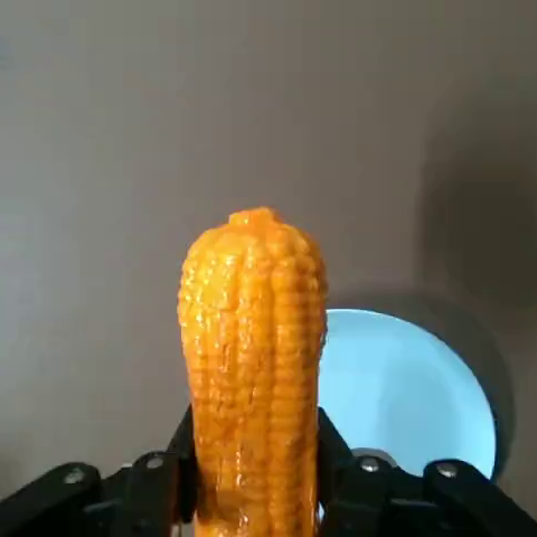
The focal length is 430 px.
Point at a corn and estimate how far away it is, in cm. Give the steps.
Location: (253, 285)
Opposite edges: (188, 372), (317, 372)
Size in pixels = 317 - 188 = 129 px
Real size ~ 3.5 cm
Distance = focal length * real size / size in pixels = 430 * 3.5 / 129 = 11.7 cm
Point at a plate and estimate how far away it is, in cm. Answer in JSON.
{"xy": [399, 394], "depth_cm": 26.0}
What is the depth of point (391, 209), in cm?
24.0
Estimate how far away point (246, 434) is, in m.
0.113
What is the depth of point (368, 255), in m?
0.246
